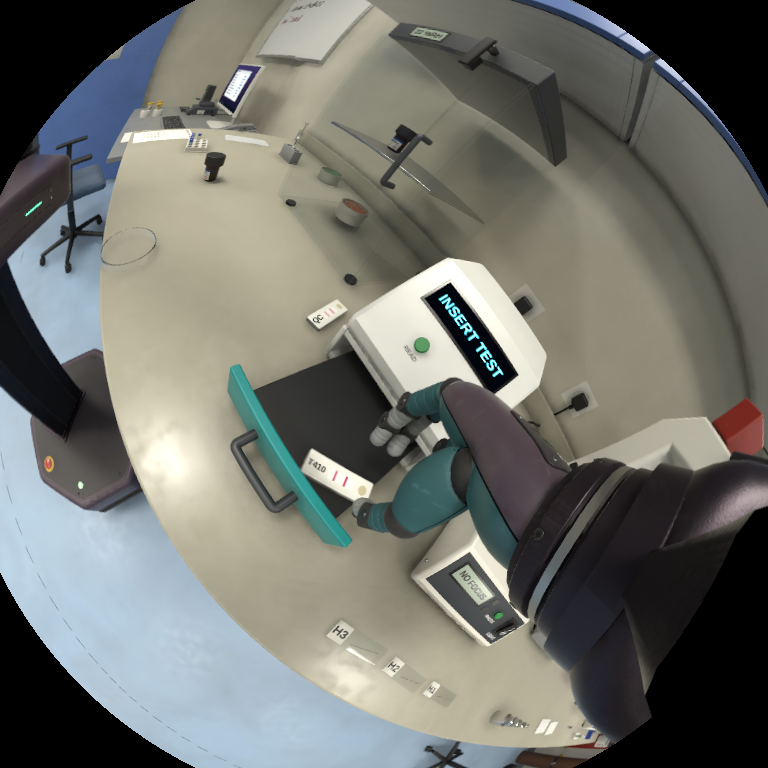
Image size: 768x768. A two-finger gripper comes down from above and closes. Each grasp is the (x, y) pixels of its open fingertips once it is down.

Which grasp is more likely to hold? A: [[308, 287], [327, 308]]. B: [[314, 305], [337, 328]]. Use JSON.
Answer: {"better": "B", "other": "finger_hits_object"}

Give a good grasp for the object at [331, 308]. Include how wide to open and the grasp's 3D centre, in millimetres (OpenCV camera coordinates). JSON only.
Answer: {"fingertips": [[316, 305], [338, 327]], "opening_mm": 46, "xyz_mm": [-80, -95, 347]}

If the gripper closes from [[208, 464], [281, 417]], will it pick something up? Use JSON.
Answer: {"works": true}

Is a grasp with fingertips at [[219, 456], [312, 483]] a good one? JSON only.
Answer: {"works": true}

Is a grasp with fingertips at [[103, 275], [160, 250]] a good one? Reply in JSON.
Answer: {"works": true}

